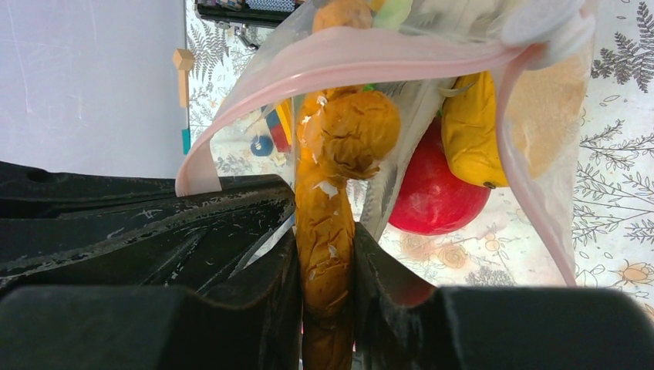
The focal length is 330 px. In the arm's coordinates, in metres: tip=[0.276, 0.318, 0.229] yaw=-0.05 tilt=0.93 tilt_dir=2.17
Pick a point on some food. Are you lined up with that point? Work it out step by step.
Food: at (439, 203)
Going straight down, the gripper lands at: (407, 200)
Gap right in the picture: about 0.018 m
Gap up in the picture: about -0.001 m
Picture right, in the arm's axes = (cos(yaw), sin(yaw)) = (cos(-0.05), sin(-0.05)) = (0.999, -0.050)
Picture up, in the arm's axes = (-sin(yaw), cos(yaw)) = (0.050, 0.999)
Move = gap right * picture right + gap up * picture up = 0.018 * (0.999, -0.050) + (-0.001) * (0.050, 0.999) = (0.018, -0.002) m
New position = tip + move = (0.276, 0.318) + (0.018, -0.002) = (0.294, 0.316) m
Length of the move = sqrt(0.018^2 + (-0.002)^2) = 0.018 m
Lined up (within 0.02 m)? 0.018 < 0.02, so yes
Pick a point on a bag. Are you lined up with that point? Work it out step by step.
Bag: at (393, 48)
Going straight down, the gripper lands at: (407, 200)
Gap right in the picture: about 0.040 m (measured in the arm's xy plane; from this camera angle, the point appears left of the landing spot)
Gap up in the picture: about 0.069 m
Picture right, in the arm's axes = (cos(yaw), sin(yaw)) = (cos(-0.05), sin(-0.05)) = (0.999, -0.050)
Picture up, in the arm's axes = (-sin(yaw), cos(yaw)) = (0.050, 0.999)
Move = gap right * picture right + gap up * picture up = 0.040 * (0.999, -0.050) + 0.069 * (0.050, 0.999) = (0.043, 0.067) m
New position = tip + move = (0.276, 0.318) + (0.043, 0.067) = (0.319, 0.385) m
Length of the move = sqrt(0.043^2 + 0.067^2) = 0.080 m
Lined up (within 0.02 m)? 0.080 >= 0.02, so no
